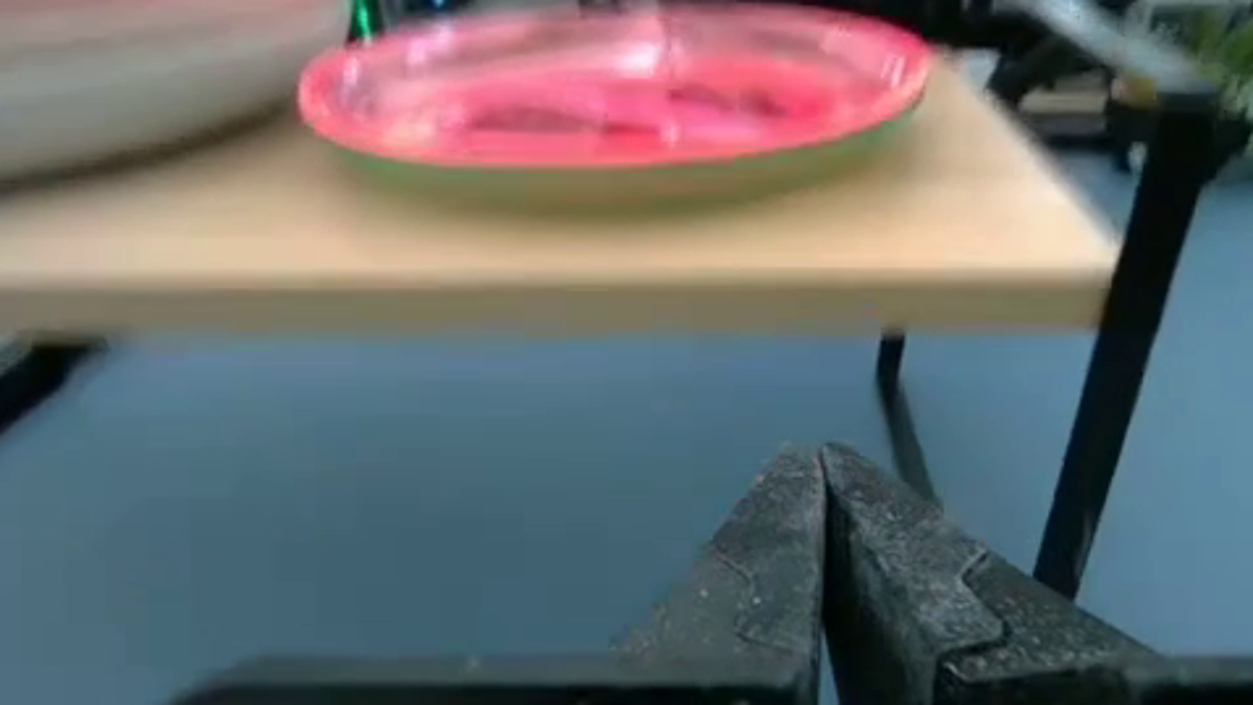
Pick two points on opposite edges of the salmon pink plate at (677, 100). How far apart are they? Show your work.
Physical size ≈ 13.6 cm
Edges: (306, 122), (923, 87)
Size in the image = √((923 - 306)² + (122 - 87)²) = 618 px
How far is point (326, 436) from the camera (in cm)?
35.1
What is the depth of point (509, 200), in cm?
16.9
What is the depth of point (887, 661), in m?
0.071
